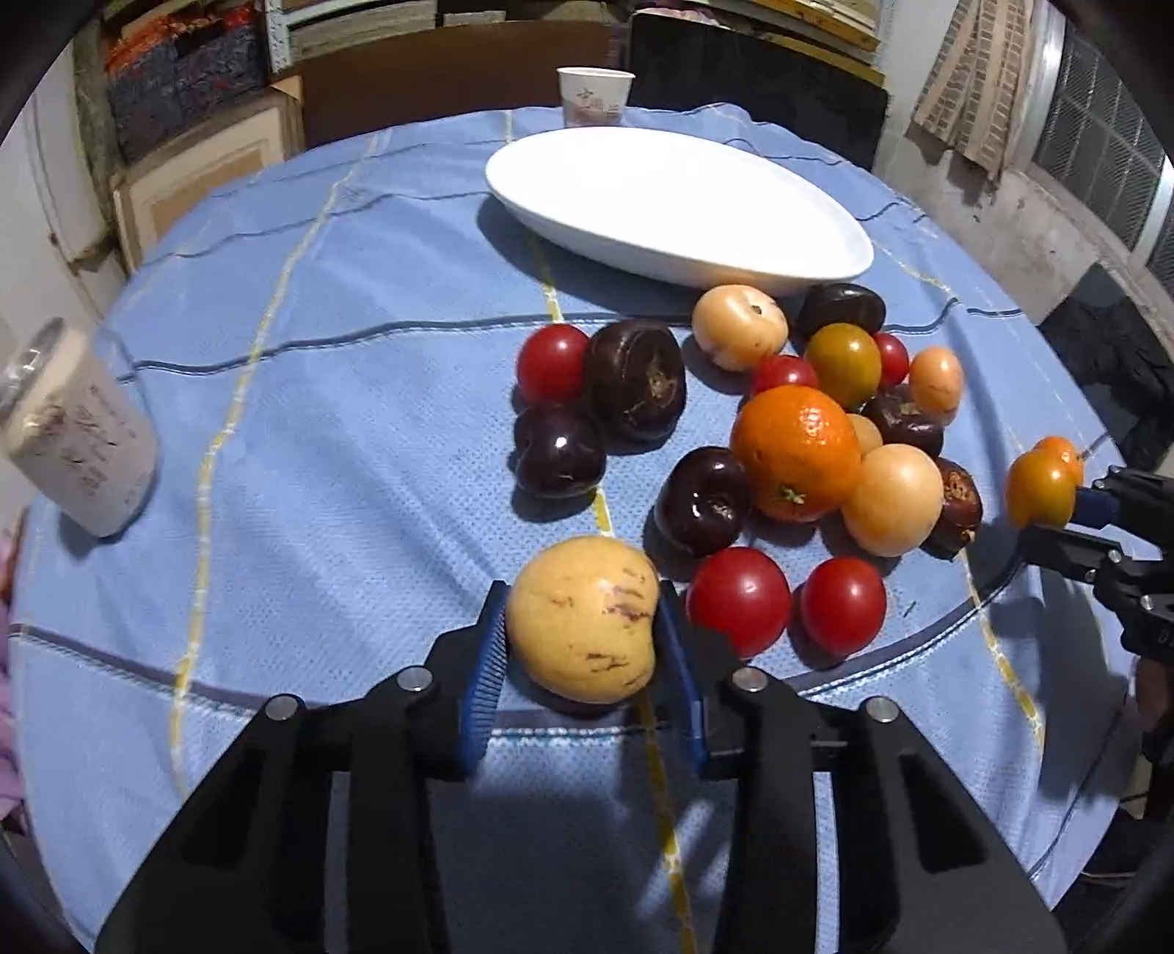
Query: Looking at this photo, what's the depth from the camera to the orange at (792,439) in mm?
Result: 122 mm
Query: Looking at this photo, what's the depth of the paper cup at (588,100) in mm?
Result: 306 mm
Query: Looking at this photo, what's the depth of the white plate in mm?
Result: 268 mm
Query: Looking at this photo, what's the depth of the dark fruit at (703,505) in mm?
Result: 124 mm
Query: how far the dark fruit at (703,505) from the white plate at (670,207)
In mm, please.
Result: 247 mm
